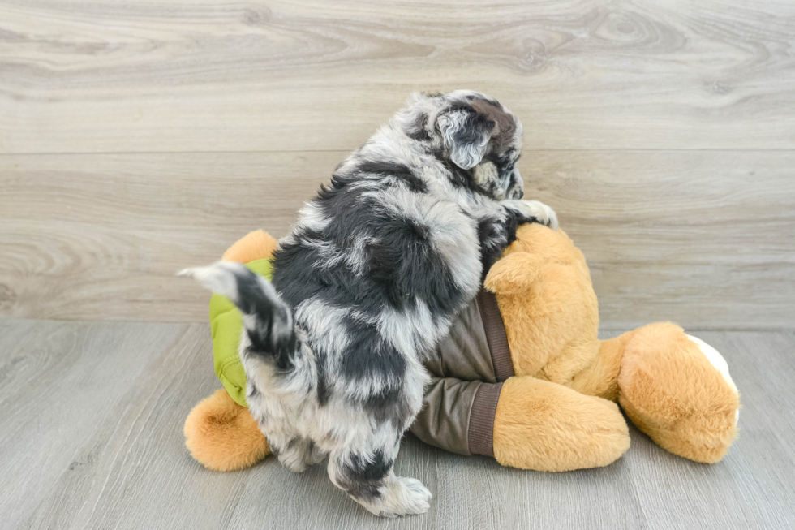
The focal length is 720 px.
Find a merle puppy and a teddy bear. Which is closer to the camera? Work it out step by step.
Merle puppy: at (379, 289), depth: about 54.3 cm
Teddy bear: at (517, 374), depth: about 61.4 cm
Comparison: 54.3 < 61.4
Closer: merle puppy
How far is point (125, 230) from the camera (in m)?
0.81
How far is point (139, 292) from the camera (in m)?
0.84
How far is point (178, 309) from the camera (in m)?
0.85
